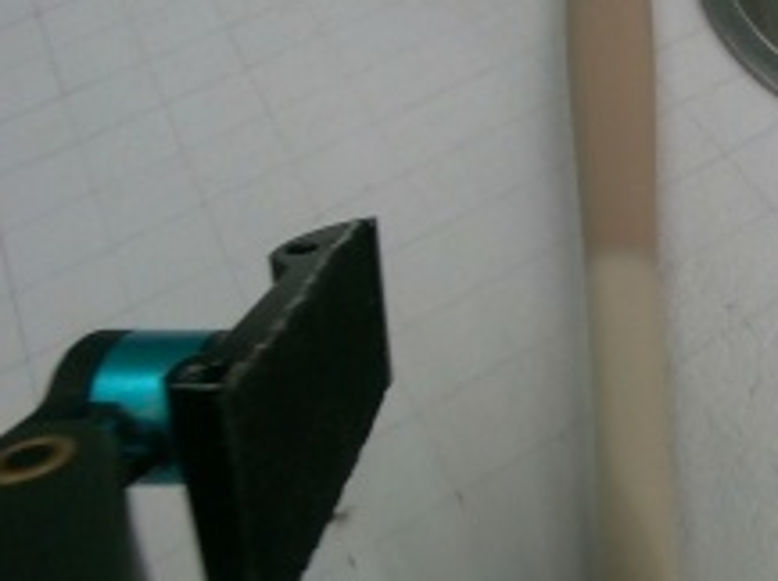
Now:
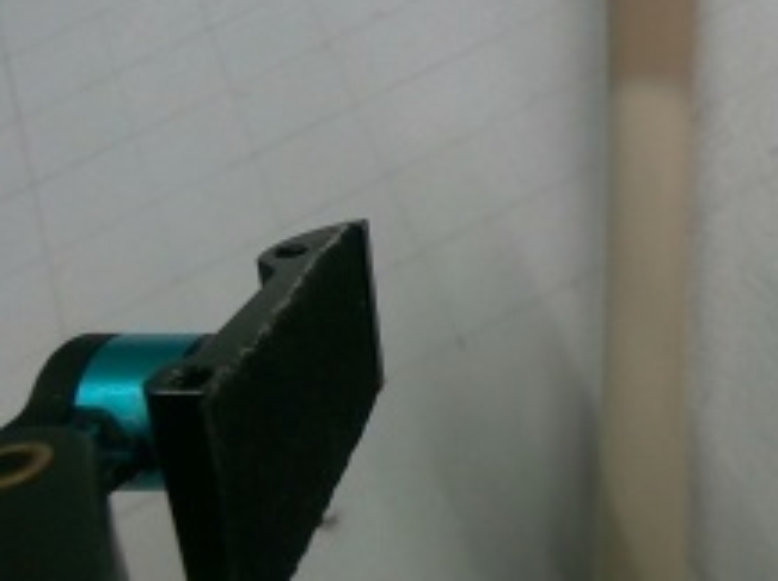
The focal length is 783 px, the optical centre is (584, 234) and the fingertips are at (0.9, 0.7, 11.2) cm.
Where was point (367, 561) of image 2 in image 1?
out of view
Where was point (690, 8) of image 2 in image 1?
[648, 181]
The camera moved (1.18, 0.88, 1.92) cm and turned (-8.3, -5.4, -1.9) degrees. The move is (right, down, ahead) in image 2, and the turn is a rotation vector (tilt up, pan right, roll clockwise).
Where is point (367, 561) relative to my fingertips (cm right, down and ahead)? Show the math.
Same point in image 1: out of view, so can't triangulate
Depth ≈ 13.2 cm
Right of the camera = (x − centre x) × depth ÷ focal length = (367 − 584) × 13.2 ÷ 783 = -3.7 cm
Down from the camera = (y − centre y) × depth ÷ focal length = (561 − 234) × 13.2 ÷ 783 = 5.5 cm
Offset = (right, down, depth) − fingertips = (-3.7, 5.5, 13.2) − (0.9, 0.7, 11.2) = (-4.6, 4.8, 2.0) cm
Between the fingers? no
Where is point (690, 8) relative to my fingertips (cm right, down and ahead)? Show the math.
Same point in image 1: (648, 181)
Lens distortion: small
With the camera's turn undone = (648, 181) rotated by (8.3, 5.4, 1.9) degrees = (729, 67)
Disparity in y = 67 − 8 = 59 px
Pixels from centre = 67 − 234 = -167 px
Depth = (focal length × move down − pixels from centre × move ahead) ÷ disparity = (783 × 0.88 − (-167) × 1.92) ÷ 59 = (689.04 − (-320.64)) ÷ 59 = 1009.68 ÷ 59 = 17.1 cm
Right of the camera = (x − centre x) × depth ÷ focal length = (690 − 584) × 17.1 ÷ 783 = 2.3 cm
Down from the camera = (y − centre y) × depth ÷ focal length = (8 − 234) × 17.1 ÷ 783 = -4.9 cm
Offset = (right, down, depth) − fingertips = (2.3, -4.9, 17.1) − (0.9, 0.7, 11.2) = (1.4, -5.6, 5.9) cm
Between the fingers? no
